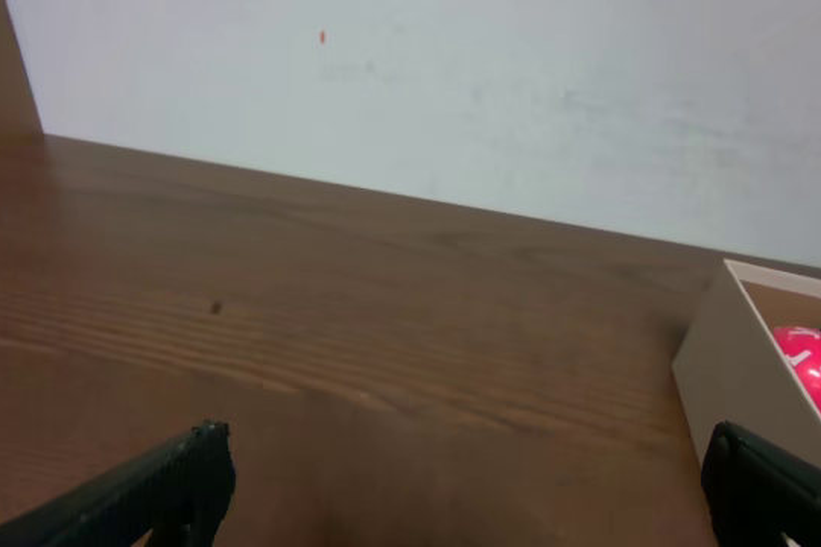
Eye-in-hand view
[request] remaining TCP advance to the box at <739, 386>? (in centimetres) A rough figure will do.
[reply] approx. 16 centimetres
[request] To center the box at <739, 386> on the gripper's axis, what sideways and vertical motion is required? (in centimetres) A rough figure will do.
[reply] right by 17 centimetres, then down by 12 centimetres
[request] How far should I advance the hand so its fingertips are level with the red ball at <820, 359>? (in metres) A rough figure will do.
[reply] approx. 0.15 metres
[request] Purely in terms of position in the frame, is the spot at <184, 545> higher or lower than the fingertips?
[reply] lower
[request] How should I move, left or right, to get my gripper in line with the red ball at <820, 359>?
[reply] right
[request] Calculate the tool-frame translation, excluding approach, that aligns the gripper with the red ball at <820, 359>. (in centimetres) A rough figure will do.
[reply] right by 20 centimetres, then down by 9 centimetres
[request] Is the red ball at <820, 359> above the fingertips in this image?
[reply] yes
